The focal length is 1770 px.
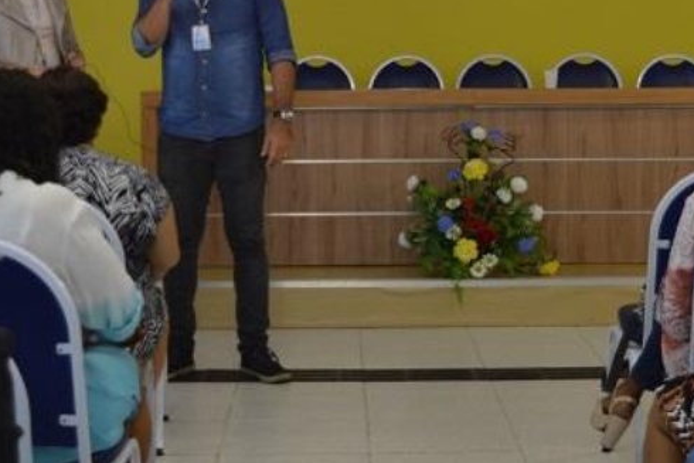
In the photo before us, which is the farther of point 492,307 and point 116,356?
point 492,307

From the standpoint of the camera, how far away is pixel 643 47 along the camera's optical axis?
9659 mm

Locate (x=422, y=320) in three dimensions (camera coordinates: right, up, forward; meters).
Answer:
(0.30, -0.36, 7.13)

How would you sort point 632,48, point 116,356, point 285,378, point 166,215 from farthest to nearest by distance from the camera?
1. point 632,48
2. point 285,378
3. point 166,215
4. point 116,356

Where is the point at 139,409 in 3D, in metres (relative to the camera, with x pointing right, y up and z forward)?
(-0.47, -0.40, 4.01)

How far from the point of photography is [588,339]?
22.7ft

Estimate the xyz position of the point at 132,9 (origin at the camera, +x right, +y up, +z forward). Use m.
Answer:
(-1.15, 1.20, 9.46)

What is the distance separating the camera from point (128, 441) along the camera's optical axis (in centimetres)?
363

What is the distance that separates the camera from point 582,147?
7.48 m

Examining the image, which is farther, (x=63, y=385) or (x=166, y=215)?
(x=166, y=215)

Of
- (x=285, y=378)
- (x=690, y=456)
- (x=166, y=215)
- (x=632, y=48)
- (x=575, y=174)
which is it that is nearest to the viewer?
(x=690, y=456)

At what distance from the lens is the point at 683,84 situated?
8.83 metres

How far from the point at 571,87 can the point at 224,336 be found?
2.32 metres

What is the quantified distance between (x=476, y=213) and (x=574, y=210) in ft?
1.58

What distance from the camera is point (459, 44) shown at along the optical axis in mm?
9658

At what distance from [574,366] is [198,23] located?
71.4 inches

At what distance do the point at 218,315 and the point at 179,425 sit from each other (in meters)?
1.66

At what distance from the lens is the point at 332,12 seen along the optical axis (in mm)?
9593

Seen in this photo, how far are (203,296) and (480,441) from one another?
6.88 ft

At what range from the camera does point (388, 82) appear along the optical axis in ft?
28.6

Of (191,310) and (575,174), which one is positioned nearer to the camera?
(191,310)

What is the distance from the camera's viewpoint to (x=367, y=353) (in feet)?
21.8

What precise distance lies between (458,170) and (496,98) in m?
0.34
